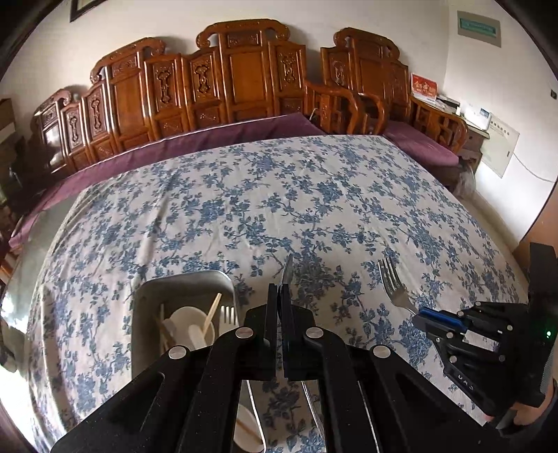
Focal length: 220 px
<question>Determine whether the flowered tablecloth at 243,194 is located at a distance greater than 70 centimetres from the camera. (Y/N)</question>
<answer>N</answer>
<question>Who's farther from the camera here, pixel 366,219 or pixel 195,107?</question>
<answer>Pixel 195,107</answer>
<question>Pixel 401,140 is how far from the camera? Roughly is fine. Say it as you would aloud.</question>
<answer>Eighty-five centimetres</answer>
<question>What's the depth to pixel 246,159? Roughly is fine. Say it as you would aloud.</question>
<answer>Fifty-one centimetres</answer>
<question>Judging from the image, how far is pixel 246,159 from the flowered tablecloth at 243,194? Roughly is fine. Say it as you would aloud.</question>
<answer>Fifteen centimetres</answer>
<question>i need the depth for pixel 381,77
Roughly is fine. Say it as you would aloud.</question>
<answer>One hundred two centimetres</answer>
<question>Which is the more faraway one, pixel 214,183 or pixel 250,219?</question>
<answer>Pixel 214,183</answer>
<question>Between pixel 366,219 and pixel 250,219, how far is it? Roughly is fine. Say it as you would aloud.</question>
<answer>Twenty centimetres</answer>
